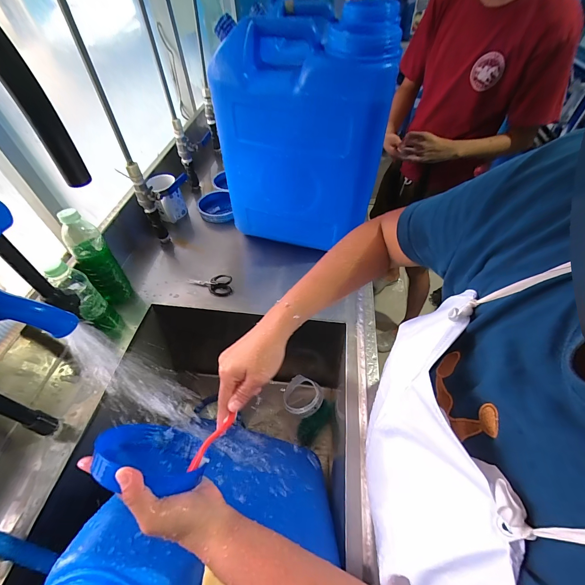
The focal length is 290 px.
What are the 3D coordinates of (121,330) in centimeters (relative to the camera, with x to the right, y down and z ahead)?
(-35.8, 7.8, 61.8)

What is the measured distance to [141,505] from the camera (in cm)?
27.4

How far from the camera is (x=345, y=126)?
49.1cm

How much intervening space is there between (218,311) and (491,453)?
21.07 inches

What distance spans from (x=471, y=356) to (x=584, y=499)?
0.097 m

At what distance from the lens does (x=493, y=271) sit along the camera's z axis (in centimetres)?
23.4

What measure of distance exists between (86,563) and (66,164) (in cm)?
38.3

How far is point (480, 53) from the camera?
2.628 feet

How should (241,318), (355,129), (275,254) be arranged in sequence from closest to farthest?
(355,129), (241,318), (275,254)

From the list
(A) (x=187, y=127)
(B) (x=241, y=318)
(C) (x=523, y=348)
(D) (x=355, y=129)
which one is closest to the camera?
(C) (x=523, y=348)

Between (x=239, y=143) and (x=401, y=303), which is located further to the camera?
(x=401, y=303)

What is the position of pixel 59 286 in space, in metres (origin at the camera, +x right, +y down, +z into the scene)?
(-0.392, -0.010, 0.497)

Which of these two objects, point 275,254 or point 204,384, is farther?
point 204,384

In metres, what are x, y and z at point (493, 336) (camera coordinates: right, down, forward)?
(0.148, 0.032, 0.214)

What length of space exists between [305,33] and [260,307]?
19.53 inches

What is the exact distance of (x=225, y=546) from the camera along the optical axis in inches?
11.19

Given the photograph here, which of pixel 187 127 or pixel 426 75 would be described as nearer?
pixel 426 75

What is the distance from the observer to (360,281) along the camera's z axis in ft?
1.385

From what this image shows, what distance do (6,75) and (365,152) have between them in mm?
485

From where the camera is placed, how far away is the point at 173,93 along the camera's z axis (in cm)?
103.2

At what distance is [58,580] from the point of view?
0.969 ft

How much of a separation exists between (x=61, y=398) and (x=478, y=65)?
4.082 feet

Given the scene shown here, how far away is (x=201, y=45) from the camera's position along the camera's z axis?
0.888m
